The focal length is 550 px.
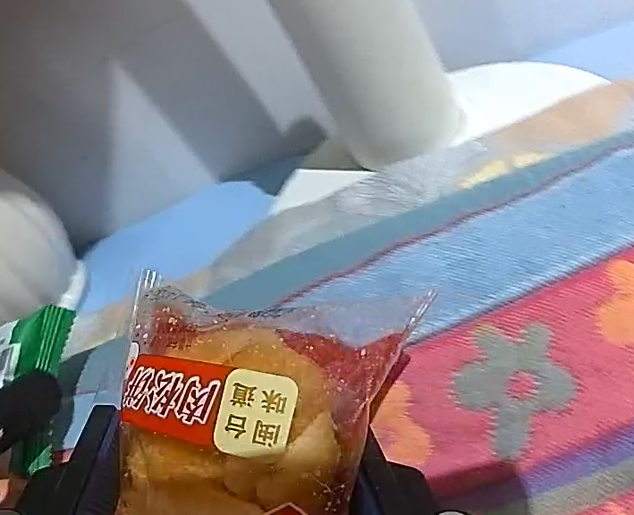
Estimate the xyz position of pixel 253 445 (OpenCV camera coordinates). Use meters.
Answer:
(-0.010, 0.033, 0.091)

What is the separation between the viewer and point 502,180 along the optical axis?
15.7cm

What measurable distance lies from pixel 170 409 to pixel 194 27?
204 mm

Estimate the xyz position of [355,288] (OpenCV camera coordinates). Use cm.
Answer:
(1.1, 0.8, 14.9)

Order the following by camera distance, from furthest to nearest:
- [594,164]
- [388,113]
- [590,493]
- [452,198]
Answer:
[388,113] > [452,198] > [594,164] > [590,493]

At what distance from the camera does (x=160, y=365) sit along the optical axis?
104 millimetres

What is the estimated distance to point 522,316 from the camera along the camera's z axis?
12.4 cm

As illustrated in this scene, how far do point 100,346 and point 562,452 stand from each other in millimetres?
187

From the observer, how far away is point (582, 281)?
12.1 cm

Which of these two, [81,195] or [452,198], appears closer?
[452,198]

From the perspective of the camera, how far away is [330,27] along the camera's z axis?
0.558 feet

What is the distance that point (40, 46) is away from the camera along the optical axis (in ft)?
0.80

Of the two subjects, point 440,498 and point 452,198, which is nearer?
point 440,498

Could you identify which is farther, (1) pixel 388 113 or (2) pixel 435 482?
(1) pixel 388 113

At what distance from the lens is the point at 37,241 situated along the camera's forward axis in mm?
255

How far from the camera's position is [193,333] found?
4.22 inches

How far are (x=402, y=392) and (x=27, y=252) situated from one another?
0.20 meters

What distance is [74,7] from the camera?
0.758 ft

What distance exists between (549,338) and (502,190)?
49 mm

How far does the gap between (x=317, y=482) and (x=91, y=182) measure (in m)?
0.27

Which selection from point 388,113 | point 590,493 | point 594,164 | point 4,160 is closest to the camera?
point 590,493

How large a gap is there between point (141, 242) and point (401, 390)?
0.21m

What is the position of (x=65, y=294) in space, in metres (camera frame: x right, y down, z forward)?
(-0.136, 0.020, 0.276)
